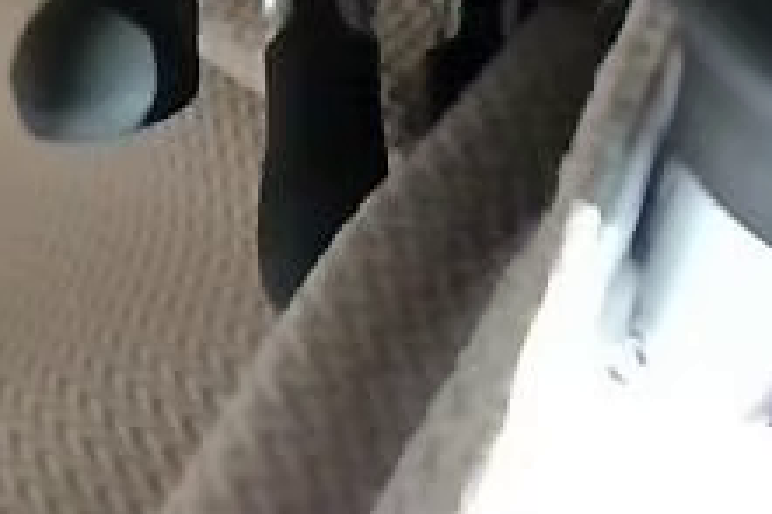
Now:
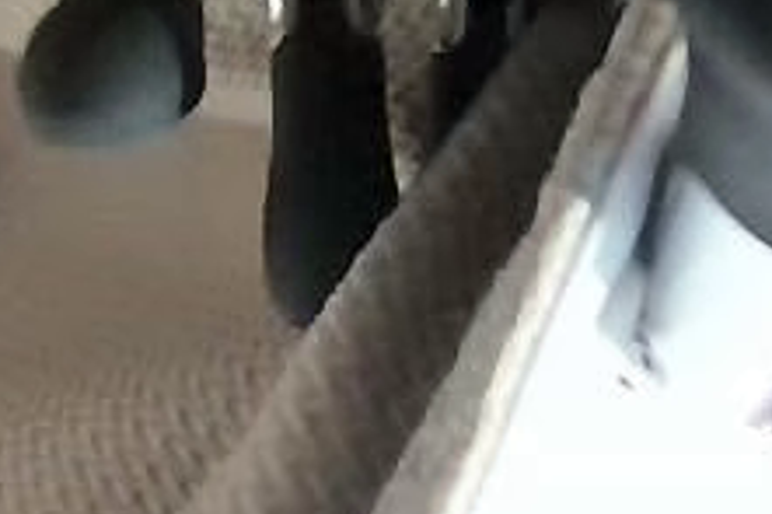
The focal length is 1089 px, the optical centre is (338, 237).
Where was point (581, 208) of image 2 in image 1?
moved
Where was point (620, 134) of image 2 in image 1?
moved
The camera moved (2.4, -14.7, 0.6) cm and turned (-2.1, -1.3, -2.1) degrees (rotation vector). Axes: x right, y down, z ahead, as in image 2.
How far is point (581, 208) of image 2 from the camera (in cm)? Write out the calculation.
Same point in image 1: it moved, so can't triangulate
Depth by eye ~ 8.8 cm
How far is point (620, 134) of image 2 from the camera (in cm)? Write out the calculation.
Same point in image 1: it moved, so can't triangulate
Depth by eye ~ 9.1 cm
